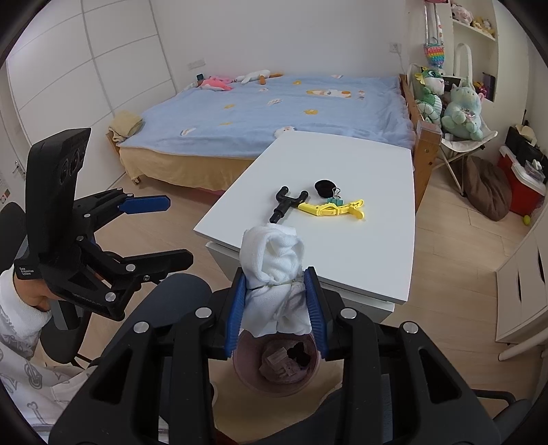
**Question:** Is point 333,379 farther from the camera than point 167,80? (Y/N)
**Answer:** N

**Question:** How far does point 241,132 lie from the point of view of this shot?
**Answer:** 73.5 cm

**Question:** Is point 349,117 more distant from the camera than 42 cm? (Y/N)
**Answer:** Y

